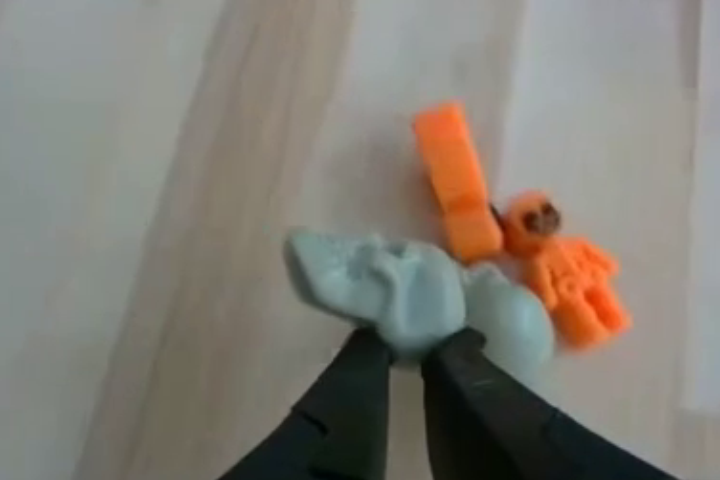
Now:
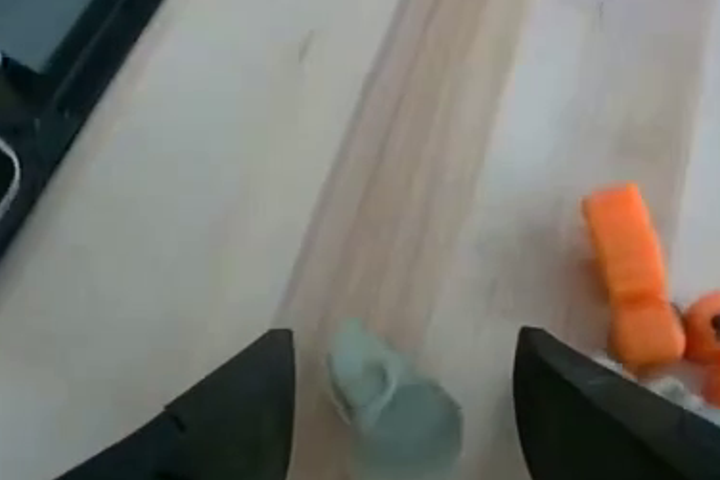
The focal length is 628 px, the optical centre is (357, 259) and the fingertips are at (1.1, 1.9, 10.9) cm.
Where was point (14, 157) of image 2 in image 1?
out of view
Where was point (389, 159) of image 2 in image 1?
[246, 86]
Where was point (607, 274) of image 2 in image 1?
[435, 184]
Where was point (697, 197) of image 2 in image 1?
[520, 111]
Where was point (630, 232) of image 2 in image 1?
[453, 148]
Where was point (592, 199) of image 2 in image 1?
[420, 120]
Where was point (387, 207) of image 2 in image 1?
[245, 132]
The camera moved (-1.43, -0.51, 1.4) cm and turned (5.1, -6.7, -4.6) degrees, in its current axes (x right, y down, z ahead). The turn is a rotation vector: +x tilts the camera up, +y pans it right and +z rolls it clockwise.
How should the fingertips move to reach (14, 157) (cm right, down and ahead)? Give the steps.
Same point in image 1: out of view, so can't triangulate
Estimated depth: about 13.2 cm
Right of the camera = (x - centre x) * depth / focal length = (14 - 357) * 13.2 / 628 = -7.2 cm
Down from the camera = (y - centre y) * depth / focal length = (157 - 259) * 13.2 / 628 = -2.1 cm
From the fingertips = (right, down, depth) - fingertips = (-7.2, -2.1, 13.2) - (1.1, 1.9, 10.9) = (-8.3, -4.0, 2.3) cm
Between the fingers? no
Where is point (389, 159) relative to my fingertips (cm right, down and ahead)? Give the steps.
Same point in image 1: (246, 86)
Lens distortion: small
Corrected for the turn = (246, 86) rotated by (-5.1, 6.7, 4.6) degrees = (333, 141)
Disparity in x = 333 - 389 = -56 px
Pixels from centre = 333 - 357 = -24 px
Depth = (focal length * move right - pixels from centre * move ahead) / disparity = (628 * (-1.43) - (-24) * 1.4) / (-56) = (-898.04 - (-33.6)) / (-56) = -864.44 / (-56) = 15.4 cm
Right of the camera = (x - centre x) * depth / focal length = (389 - 357) * 15.4 / 628 = 0.8 cm
Down from the camera = (y - centre y) * depth / focal length = (159 - 259) * 15.4 / 628 = -2.5 cm
From the fingertips = (right, down, depth) - fingertips = (0.8, -2.5, 15.4) - (1.1, 1.9, 10.9) = (-0.3, -4.4, 4.5) cm
Between the fingers? no
